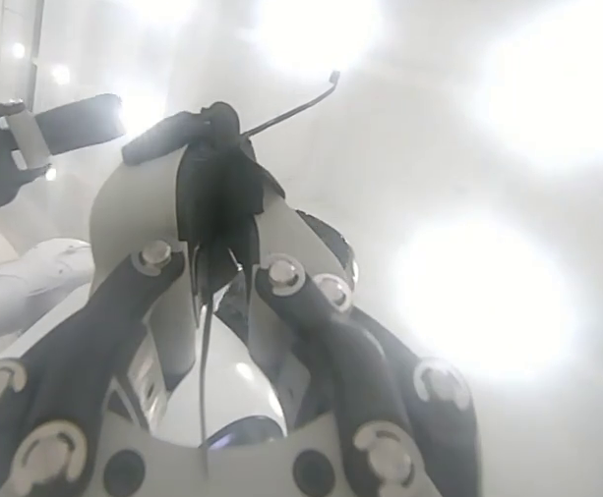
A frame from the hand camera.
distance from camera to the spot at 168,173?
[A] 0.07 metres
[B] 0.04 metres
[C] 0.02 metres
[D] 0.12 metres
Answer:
D
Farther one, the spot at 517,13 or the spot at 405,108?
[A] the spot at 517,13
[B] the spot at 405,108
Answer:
B
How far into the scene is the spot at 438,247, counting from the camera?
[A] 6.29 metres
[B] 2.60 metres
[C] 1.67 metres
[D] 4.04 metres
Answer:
B
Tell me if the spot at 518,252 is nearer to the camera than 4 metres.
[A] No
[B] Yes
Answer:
B
